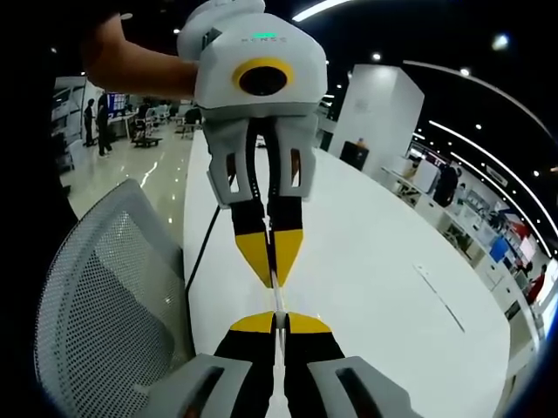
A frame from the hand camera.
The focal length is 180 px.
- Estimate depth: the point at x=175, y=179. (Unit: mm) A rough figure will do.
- approx. 2381mm
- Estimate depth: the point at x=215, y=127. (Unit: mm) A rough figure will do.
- approx. 106mm
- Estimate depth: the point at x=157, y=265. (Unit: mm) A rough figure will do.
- approx. 251mm
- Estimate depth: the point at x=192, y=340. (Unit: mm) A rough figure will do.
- approx. 201mm
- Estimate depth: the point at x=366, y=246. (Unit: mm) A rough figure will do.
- approx. 470mm
